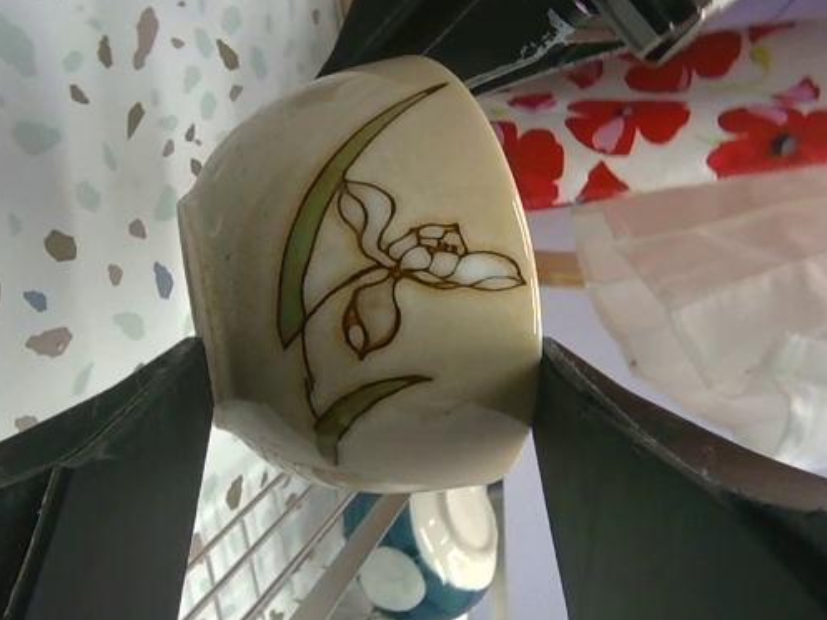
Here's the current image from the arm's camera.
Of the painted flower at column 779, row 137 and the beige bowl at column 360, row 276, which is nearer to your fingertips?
The beige bowl

